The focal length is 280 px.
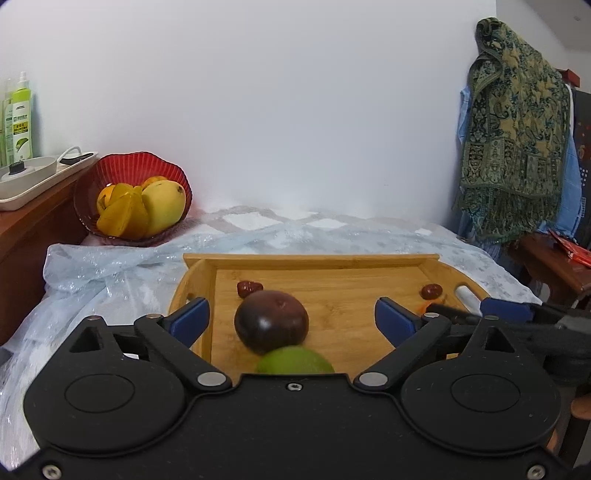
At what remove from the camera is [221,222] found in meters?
0.506

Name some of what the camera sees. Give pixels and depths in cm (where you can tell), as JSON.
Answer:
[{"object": "green fruit", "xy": [295, 361], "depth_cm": 16.4}, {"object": "wooden side table", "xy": [33, 221]}, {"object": "patterned cloth", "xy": [517, 129], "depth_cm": 54.1}, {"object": "dark purple round fruit", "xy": [271, 320], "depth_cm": 21.5}, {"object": "red bowl", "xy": [136, 173], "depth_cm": 47.0}, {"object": "wooden tray", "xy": [369, 260], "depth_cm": 37.7}]

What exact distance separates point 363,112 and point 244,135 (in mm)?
276

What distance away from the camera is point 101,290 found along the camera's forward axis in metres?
0.271

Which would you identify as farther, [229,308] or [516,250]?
[516,250]

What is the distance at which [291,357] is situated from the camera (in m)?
0.166

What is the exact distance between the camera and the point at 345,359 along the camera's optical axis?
0.235 meters

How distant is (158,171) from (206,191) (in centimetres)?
13.3

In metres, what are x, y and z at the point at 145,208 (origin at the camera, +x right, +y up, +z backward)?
(-0.227, 0.037, -0.378)

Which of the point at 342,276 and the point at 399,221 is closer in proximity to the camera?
the point at 342,276

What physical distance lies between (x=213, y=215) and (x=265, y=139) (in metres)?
0.198

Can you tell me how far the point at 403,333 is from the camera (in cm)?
10.4

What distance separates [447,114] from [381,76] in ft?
0.750

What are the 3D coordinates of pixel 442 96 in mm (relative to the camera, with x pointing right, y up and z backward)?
(393, 360, -590)

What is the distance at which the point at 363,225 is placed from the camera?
1.965 ft

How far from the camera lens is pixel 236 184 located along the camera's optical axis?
0.603 metres

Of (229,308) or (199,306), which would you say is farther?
(229,308)

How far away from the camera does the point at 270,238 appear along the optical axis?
456 millimetres
